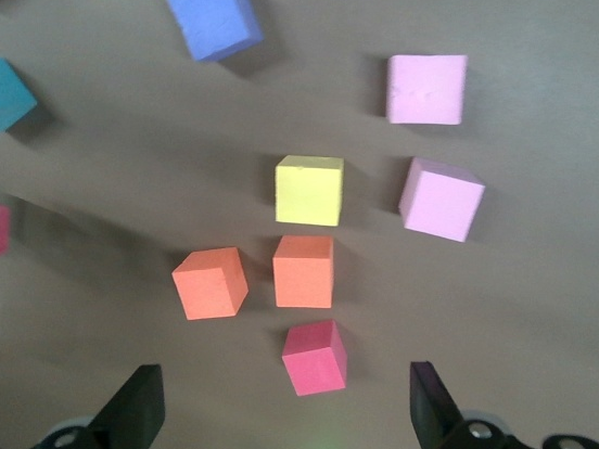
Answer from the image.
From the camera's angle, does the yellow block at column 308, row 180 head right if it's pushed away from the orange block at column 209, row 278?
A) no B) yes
B) yes
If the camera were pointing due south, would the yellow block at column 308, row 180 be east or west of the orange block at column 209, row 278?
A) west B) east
A) west
